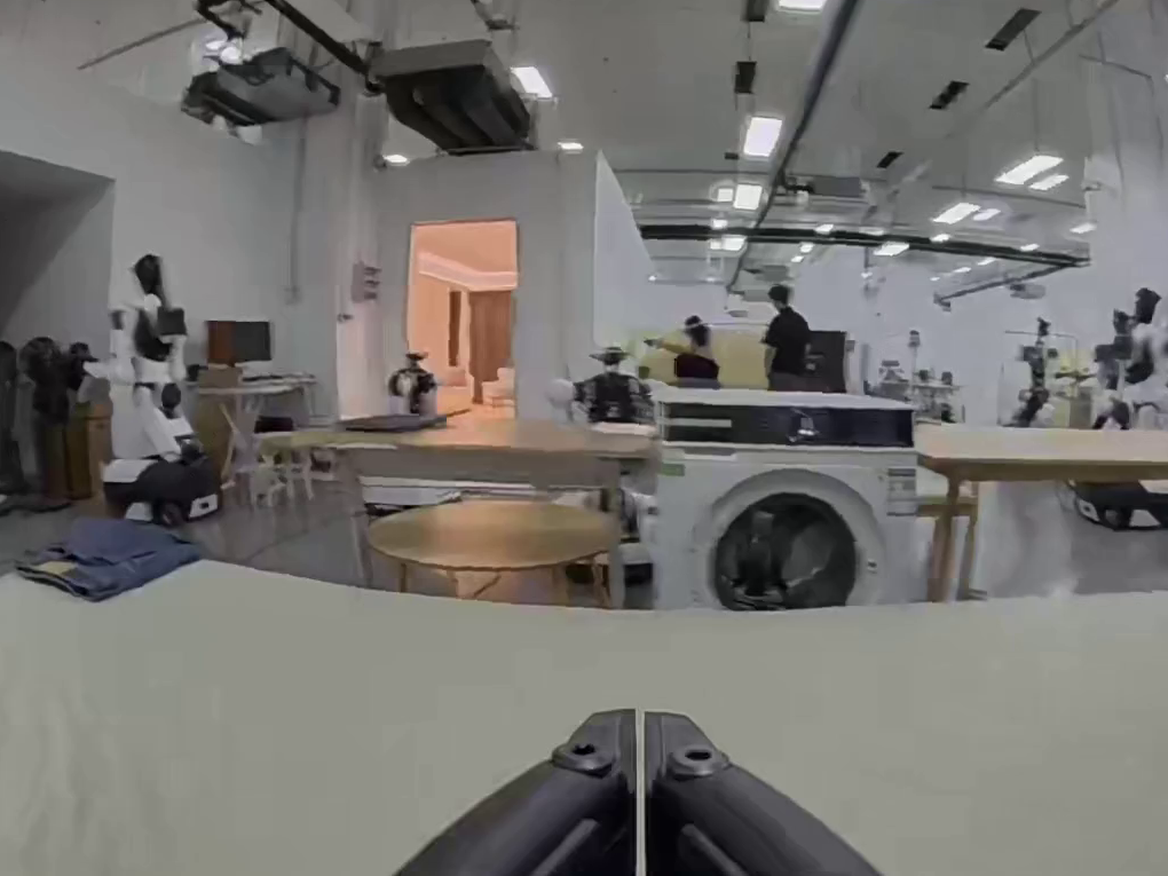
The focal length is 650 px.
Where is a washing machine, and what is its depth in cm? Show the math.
Pixel: (780, 496)
Edges: (653, 497), (917, 505)
Size in pixels = sqrt((917 - 653)^2 + (505 - 497)^2) = 264 px
Physical size ≈ 59.7 cm
Depth = focal length * physical size / size in pixels = 650 * 59.7 / 264 = 147.0 cm
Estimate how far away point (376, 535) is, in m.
1.745
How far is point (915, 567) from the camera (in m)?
1.411
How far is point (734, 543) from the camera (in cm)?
146.4
